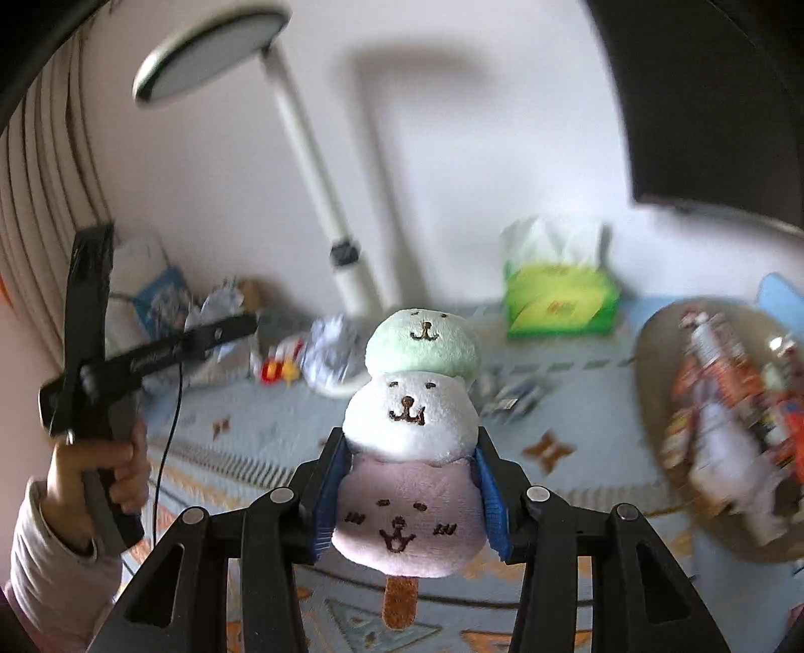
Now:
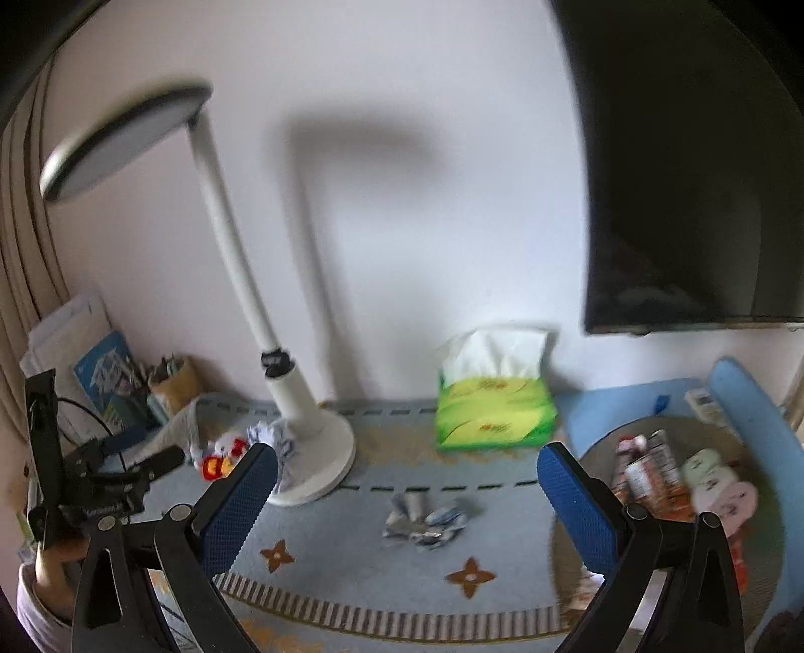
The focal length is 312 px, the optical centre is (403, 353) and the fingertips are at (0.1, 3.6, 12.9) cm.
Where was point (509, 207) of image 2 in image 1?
[554, 112]
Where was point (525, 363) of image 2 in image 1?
[585, 253]
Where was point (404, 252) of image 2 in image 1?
[465, 156]
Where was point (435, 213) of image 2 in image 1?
[490, 120]
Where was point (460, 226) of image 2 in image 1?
[513, 130]
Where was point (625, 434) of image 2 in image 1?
[687, 308]
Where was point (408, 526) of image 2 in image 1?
[480, 399]
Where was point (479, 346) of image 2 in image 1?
[541, 233]
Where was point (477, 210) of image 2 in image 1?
[526, 116]
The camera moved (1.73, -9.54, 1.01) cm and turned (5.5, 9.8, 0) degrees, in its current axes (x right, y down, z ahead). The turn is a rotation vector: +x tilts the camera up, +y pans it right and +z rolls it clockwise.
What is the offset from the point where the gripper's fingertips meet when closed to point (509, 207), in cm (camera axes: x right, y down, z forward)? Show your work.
Same point in image 1: (554, 112)
Lens distortion: too large to triangulate
Depth by eye ≈ 28.6 cm
Right of the camera ≈ 11.0 cm
Down from the camera ≈ -15.3 cm
Offset = (right, down, depth) - fingertips = (11.0, -15.3, 28.6) - (0.1, 3.6, 12.9) = (10.9, -18.9, 15.7) cm
Between the fingers? no
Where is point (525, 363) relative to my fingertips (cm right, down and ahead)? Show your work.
Same point in image 1: (585, 253)
Lens distortion: too large to triangulate
Depth by eye ≈ 34.6 cm
Right of the camera ≈ 14.3 cm
Down from the camera ≈ 1.1 cm
Offset = (right, down, depth) - fingertips = (14.3, 1.1, 34.6) - (0.1, 3.6, 12.9) = (14.2, -2.5, 21.7) cm
Between the fingers? no
